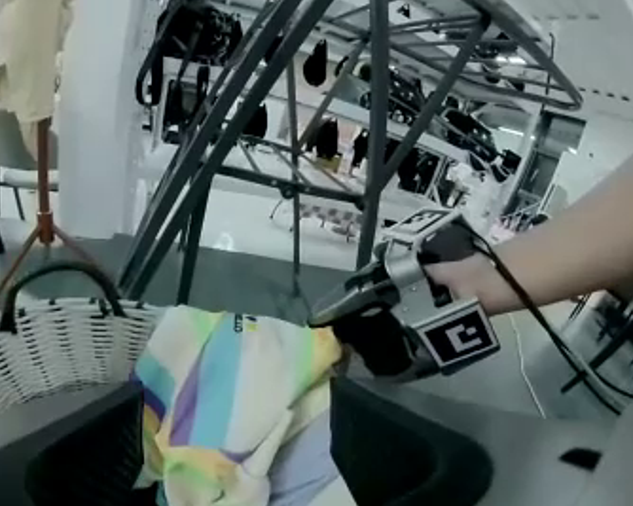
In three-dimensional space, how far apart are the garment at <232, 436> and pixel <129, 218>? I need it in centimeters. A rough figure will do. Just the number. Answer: 112
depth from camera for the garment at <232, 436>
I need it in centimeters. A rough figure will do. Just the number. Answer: 24
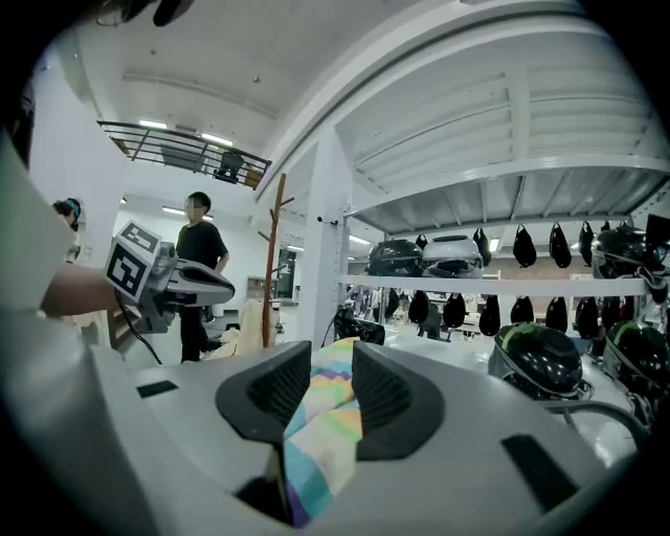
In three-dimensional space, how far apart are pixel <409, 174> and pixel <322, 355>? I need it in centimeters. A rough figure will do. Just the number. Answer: 253
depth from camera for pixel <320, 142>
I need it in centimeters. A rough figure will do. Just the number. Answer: 126
